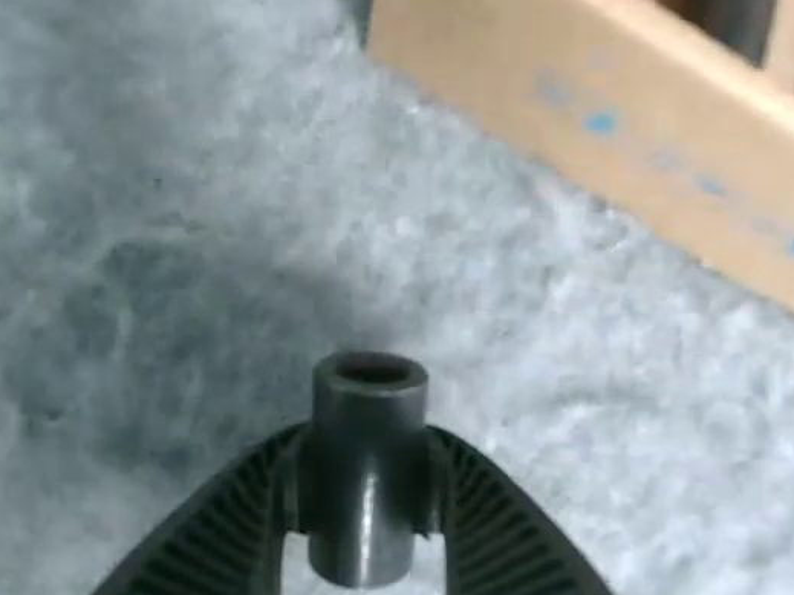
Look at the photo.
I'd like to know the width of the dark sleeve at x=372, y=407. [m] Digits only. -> 0.023
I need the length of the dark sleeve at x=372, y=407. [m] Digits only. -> 0.038
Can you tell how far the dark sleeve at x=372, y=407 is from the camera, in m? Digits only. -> 0.104
